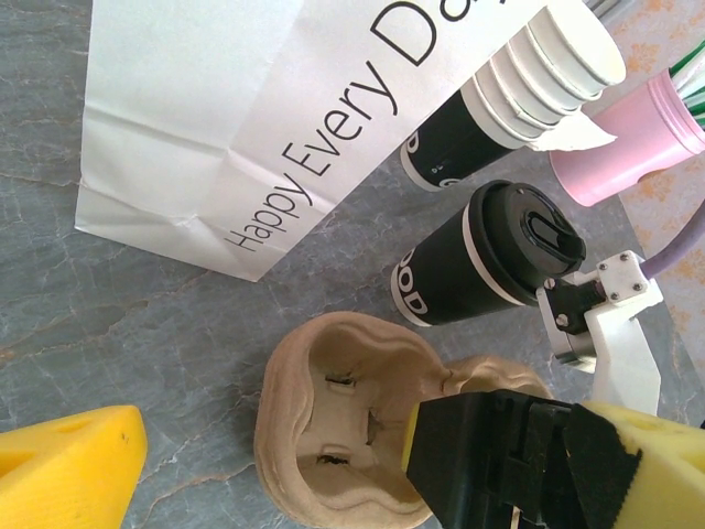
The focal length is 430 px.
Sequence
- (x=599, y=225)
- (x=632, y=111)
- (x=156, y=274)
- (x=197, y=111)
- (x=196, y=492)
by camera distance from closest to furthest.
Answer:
(x=197, y=111), (x=196, y=492), (x=156, y=274), (x=632, y=111), (x=599, y=225)

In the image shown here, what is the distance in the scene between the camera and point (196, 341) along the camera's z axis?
0.256 m

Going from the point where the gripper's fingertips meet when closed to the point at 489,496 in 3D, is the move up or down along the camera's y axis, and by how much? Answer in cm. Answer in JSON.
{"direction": "down", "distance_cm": 5.9}

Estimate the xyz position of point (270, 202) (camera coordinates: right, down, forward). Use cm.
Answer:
(-3.7, -3.1, 21.0)

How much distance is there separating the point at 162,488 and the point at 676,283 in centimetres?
77.4

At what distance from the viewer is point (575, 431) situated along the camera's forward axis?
0.089 metres

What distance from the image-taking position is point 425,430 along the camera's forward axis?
0.673 ft

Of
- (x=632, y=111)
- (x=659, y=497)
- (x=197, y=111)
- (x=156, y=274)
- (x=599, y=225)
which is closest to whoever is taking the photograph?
(x=659, y=497)

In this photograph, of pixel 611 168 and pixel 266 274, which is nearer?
pixel 266 274

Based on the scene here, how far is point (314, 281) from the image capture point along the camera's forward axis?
0.317 meters

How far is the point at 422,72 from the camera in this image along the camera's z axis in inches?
5.54

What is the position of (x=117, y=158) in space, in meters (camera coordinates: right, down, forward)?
(-0.099, -0.046, 0.186)

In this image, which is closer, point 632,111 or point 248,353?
point 248,353

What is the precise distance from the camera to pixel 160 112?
16.6 centimetres

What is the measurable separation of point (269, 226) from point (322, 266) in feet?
0.336

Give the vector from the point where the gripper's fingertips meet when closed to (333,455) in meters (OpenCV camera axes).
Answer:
(-0.009, 0.074, 0.153)

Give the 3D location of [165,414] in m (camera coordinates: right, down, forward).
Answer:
(-0.098, 0.081, 0.233)

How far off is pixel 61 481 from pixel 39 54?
0.983 ft

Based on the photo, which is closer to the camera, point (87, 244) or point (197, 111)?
point (197, 111)

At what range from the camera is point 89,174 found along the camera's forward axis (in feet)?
0.641

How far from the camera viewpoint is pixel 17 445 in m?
0.073

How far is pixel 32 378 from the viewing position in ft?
0.683

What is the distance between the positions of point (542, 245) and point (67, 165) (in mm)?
292

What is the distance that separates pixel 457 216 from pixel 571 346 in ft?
0.415

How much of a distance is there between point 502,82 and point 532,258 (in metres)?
0.144

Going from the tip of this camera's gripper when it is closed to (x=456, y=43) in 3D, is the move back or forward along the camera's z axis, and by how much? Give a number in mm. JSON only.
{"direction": "forward", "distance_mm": 37}

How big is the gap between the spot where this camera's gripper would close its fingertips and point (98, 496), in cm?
5.0
